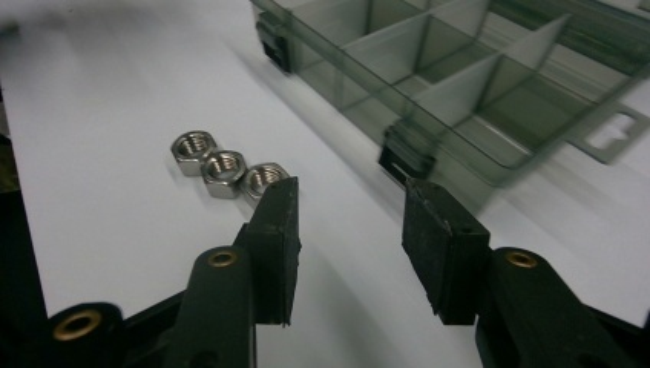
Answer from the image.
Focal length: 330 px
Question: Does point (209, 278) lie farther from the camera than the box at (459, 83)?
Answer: no

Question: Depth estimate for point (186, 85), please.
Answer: 21 cm

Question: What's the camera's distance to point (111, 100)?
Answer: 20 cm

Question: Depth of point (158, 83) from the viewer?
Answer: 21 cm

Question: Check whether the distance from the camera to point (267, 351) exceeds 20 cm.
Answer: no

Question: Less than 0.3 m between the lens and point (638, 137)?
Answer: yes

